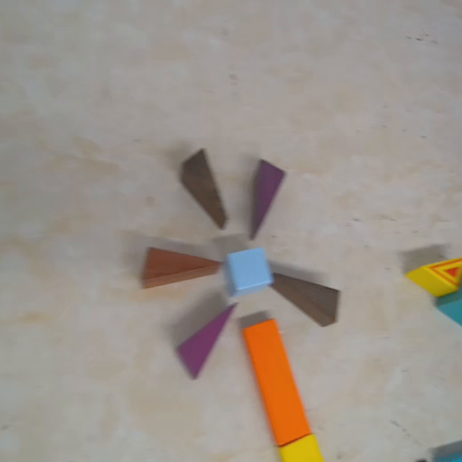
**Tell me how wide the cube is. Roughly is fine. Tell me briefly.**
About 4 centimetres.

